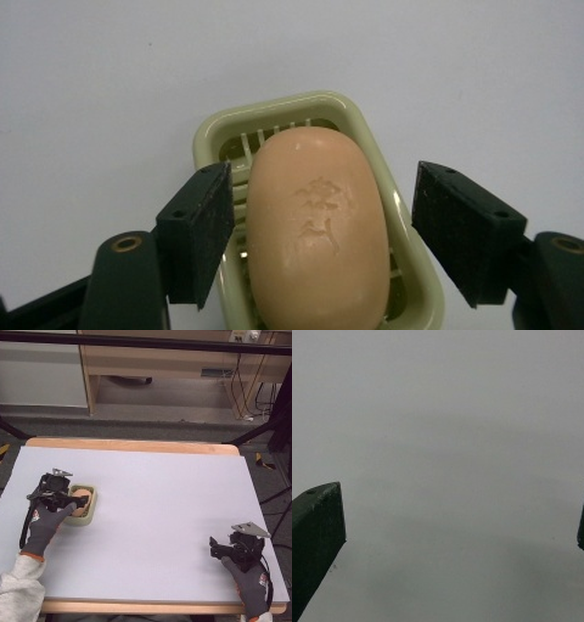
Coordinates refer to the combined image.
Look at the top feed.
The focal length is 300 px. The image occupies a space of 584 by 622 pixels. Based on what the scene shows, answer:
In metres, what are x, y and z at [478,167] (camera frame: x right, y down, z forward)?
(0.111, 0.001, 0.176)

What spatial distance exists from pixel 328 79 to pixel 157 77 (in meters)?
0.111

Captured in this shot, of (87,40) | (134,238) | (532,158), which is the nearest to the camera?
(134,238)

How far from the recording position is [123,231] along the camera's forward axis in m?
0.150

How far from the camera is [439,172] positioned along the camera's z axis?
0.087 meters

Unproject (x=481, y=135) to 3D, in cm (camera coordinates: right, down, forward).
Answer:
(11.8, -1.9, 18.6)

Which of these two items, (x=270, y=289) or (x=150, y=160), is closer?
(x=270, y=289)

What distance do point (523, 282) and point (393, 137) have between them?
0.127 meters

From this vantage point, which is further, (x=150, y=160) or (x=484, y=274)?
(x=150, y=160)

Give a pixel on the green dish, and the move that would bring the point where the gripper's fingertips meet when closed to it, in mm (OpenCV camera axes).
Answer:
(413, 274), offset (41, 38, 9)

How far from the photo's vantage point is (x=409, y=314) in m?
0.117

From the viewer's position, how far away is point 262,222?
0.254 feet

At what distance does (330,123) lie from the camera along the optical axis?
0.160 metres

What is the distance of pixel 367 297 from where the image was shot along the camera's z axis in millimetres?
72

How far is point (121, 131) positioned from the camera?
174mm

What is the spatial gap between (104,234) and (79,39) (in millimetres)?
141

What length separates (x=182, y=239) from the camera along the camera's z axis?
0.065 m

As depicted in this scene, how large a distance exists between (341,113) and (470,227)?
0.311 ft
